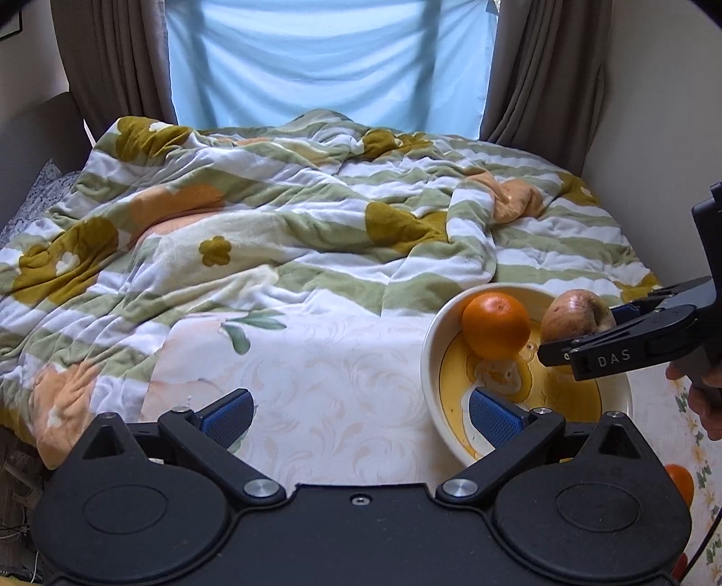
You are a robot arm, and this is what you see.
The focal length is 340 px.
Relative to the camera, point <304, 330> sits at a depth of 0.299 meters.
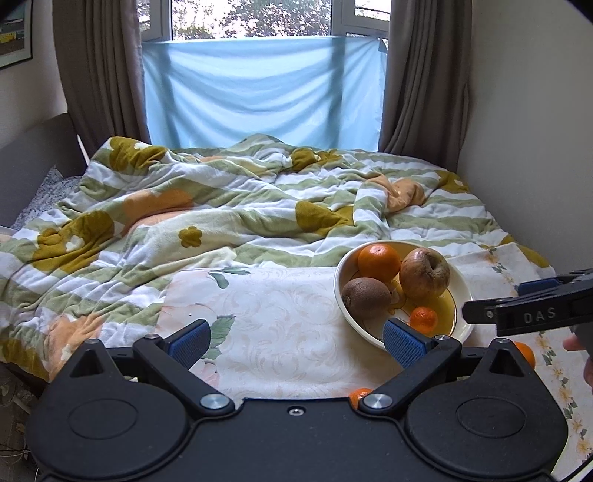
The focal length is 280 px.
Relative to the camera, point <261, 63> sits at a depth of 1.138 meters.
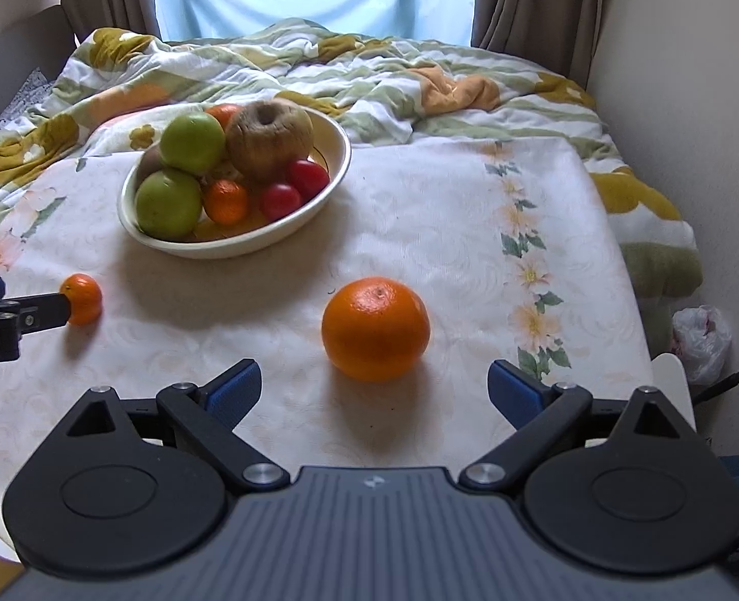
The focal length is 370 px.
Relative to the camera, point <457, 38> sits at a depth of 1.195 meters.
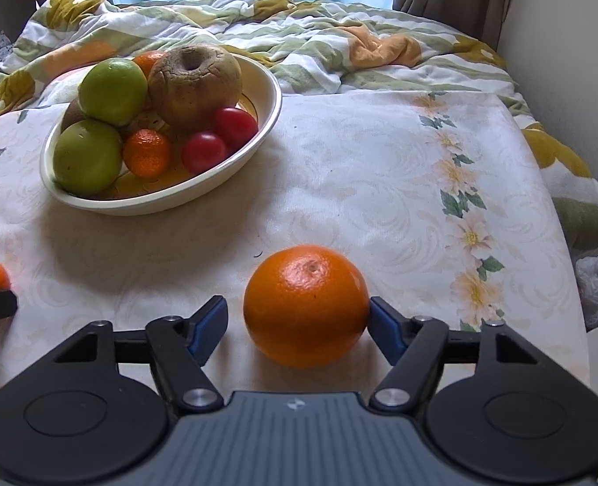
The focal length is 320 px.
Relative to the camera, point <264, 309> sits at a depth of 0.117 meters.
